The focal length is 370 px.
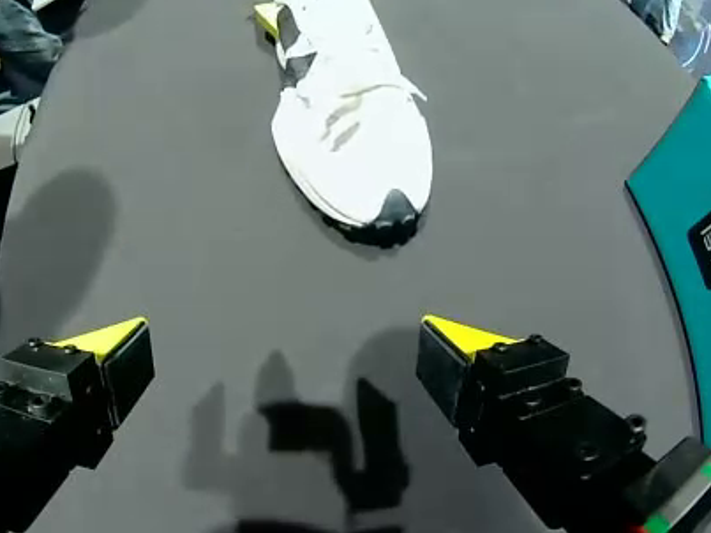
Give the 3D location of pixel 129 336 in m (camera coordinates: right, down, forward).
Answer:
(-0.065, 0.024, 0.095)

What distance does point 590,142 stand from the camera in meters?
0.31

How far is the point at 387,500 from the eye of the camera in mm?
207

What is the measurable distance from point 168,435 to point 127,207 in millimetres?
188

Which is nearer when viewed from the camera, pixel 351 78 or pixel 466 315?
pixel 351 78

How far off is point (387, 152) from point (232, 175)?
135 millimetres

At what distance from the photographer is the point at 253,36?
1.145 feet

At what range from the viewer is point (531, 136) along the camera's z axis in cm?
30.8

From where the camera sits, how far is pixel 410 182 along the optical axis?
0.730 ft

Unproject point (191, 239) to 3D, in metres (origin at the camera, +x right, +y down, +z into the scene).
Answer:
(-0.123, -0.018, 0.262)

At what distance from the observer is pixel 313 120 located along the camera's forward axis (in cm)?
23.6

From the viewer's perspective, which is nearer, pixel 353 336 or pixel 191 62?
pixel 353 336

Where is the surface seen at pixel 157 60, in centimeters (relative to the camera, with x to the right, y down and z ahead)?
(-22.1, -23.1, 33.4)

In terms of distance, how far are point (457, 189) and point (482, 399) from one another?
0.736 feet

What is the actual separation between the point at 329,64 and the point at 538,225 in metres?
0.20

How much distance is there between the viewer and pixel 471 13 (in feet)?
1.24

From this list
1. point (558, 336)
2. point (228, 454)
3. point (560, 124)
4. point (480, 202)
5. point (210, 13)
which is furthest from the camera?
point (210, 13)

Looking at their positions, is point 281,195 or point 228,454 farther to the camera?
point 281,195

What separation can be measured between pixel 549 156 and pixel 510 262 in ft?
0.38

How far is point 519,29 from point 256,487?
0.53 meters

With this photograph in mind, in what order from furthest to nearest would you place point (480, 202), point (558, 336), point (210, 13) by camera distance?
point (210, 13), point (480, 202), point (558, 336)

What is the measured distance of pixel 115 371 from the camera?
0.272ft

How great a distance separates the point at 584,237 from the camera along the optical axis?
0.27m
